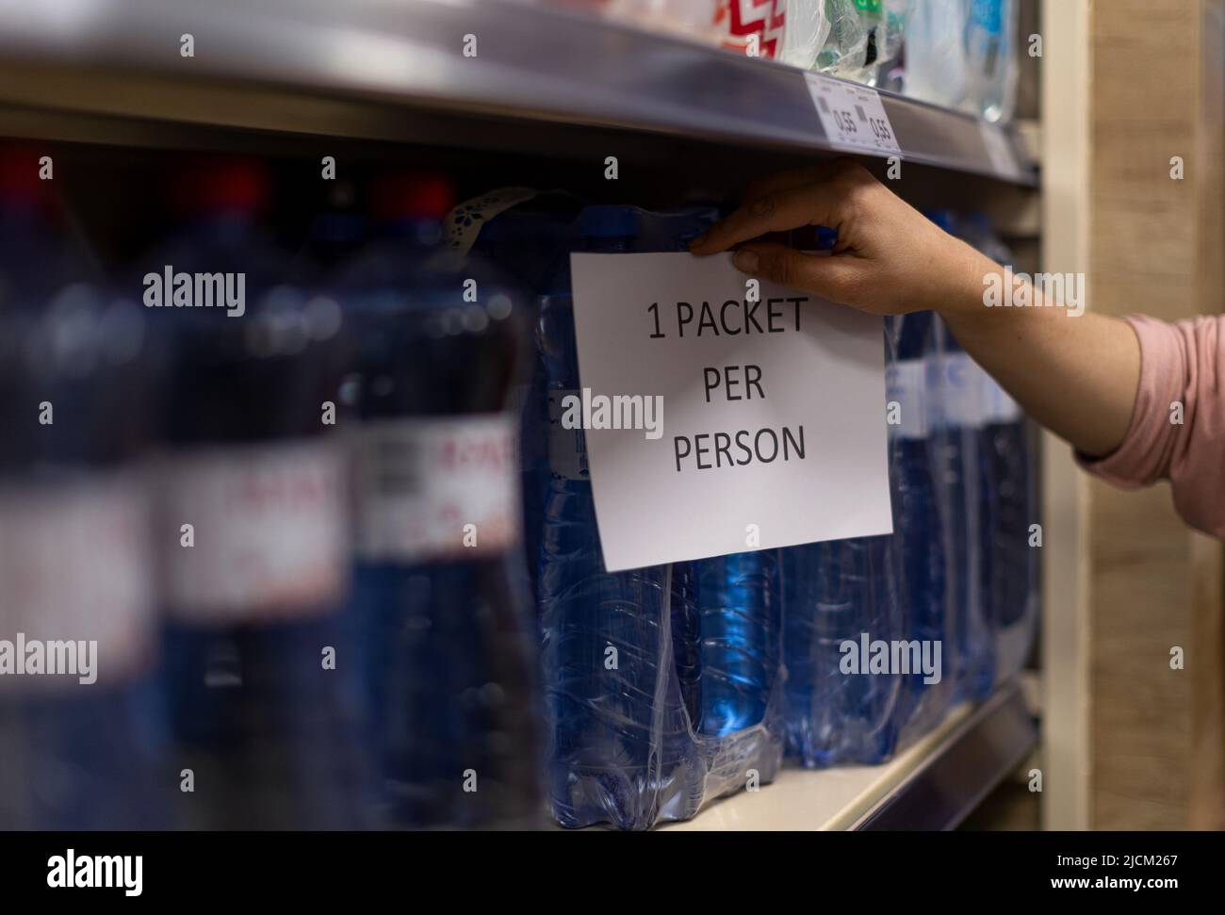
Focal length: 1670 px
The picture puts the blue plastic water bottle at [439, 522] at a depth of 745 millimeters.
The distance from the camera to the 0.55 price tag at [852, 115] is 840 millimeters.
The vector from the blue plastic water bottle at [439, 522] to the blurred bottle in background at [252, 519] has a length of 102 millimeters.
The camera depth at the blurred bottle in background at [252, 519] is 669 millimeters.
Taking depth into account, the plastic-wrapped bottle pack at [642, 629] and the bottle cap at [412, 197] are 247 millimeters apart.
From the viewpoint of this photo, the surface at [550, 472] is 851 millimeters away.
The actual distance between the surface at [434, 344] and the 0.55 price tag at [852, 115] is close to 240 millimeters.
